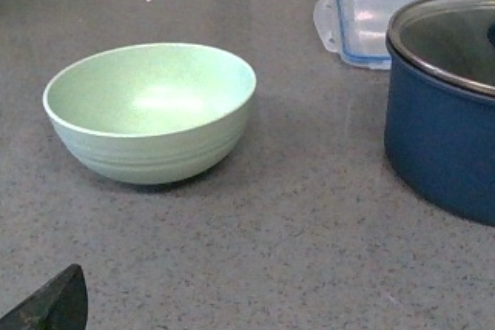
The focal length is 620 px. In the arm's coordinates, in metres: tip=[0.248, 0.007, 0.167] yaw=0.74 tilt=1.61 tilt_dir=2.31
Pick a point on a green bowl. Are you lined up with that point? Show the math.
Green bowl: at (150, 111)
Going straight down, the gripper lands: below the image
Error right in the image ≈ -0.104 m
Error up in the image ≈ 0.327 m
Image right, in the arm's axes = (cos(yaw), sin(yaw)) = (cos(0.74), sin(0.74)) = (0.738, 0.674)
Image up, in the arm's axes = (-sin(yaw), cos(yaw)) = (-0.674, 0.738)
Move = error right × image right + error up × image up = -0.104 × (0.738, 0.674) + 0.327 × (-0.674, 0.738) = (-0.297, 0.171) m
Target = tip + move = (0.248, 0.007) + (-0.297, 0.171) = (-0.049, 0.178) m
Distance to move = √((-0.297)² + 0.171²) = 0.343 m
Lined up (within 0.02 m)? 0.343 ≥ 0.02, so no
